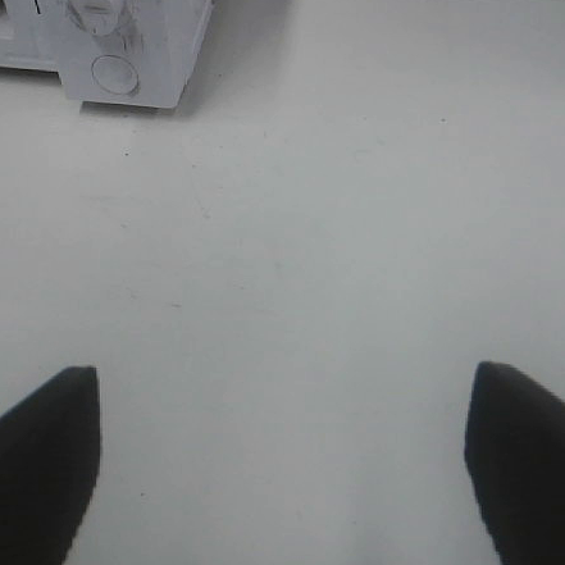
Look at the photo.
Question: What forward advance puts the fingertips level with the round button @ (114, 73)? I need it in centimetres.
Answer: 41.6 centimetres.

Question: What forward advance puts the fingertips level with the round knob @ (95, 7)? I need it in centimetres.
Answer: 37.0 centimetres.

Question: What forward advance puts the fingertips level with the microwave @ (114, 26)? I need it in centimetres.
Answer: 37.6 centimetres.

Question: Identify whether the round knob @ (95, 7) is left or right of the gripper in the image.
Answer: Left.

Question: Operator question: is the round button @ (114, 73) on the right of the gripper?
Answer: No.

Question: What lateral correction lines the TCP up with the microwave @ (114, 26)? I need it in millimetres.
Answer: Left by 111 millimetres.

